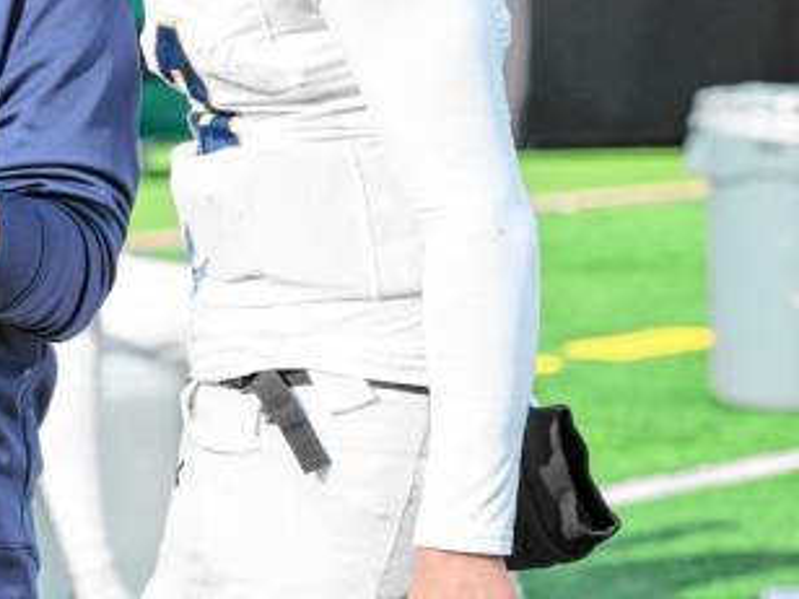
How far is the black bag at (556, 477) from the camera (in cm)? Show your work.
Endpoints: (562, 404), (542, 569)
Actual size ≈ 13.9 cm
Size in the image = √((562 − 542)² + (569 − 404)²) = 166 px
Focal length ≈ 5960 px
Distance = focal length × actual size / size in the image = 5960 × 13.9 / 166 = 499.1 cm
